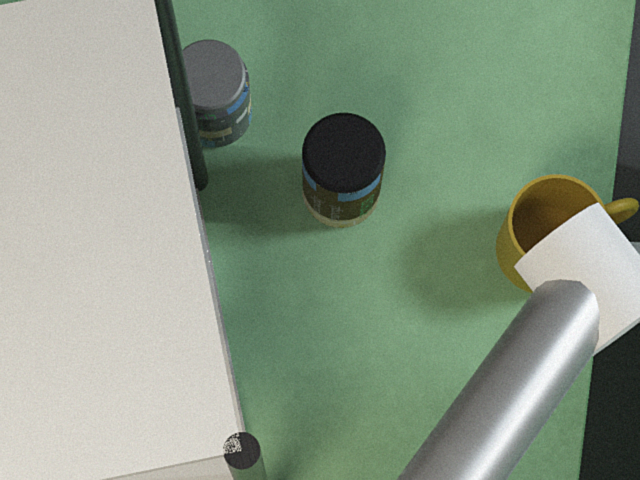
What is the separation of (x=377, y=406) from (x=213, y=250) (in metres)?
0.191

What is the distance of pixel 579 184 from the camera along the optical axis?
4.543 ft

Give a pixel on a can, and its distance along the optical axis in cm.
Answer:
[342, 169], 135.5 cm

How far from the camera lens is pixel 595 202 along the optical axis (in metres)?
1.387

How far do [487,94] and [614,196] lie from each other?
2.674 ft

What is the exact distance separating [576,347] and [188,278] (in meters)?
0.230

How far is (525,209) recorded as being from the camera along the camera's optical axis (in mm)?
1470

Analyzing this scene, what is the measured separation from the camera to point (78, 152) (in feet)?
3.309

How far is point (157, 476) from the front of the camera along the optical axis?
3.893ft

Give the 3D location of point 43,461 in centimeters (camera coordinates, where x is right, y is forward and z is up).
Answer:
(-15.4, 96.7, -12.3)

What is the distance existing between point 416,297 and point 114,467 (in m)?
0.533

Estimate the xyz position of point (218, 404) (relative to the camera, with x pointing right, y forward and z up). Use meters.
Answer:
(-0.057, 0.975, -0.092)

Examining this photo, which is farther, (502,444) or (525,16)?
(525,16)

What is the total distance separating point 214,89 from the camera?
4.547ft

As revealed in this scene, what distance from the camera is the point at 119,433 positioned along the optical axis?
971 millimetres

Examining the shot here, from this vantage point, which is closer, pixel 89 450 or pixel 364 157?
pixel 89 450

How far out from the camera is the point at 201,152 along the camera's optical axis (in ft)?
4.545
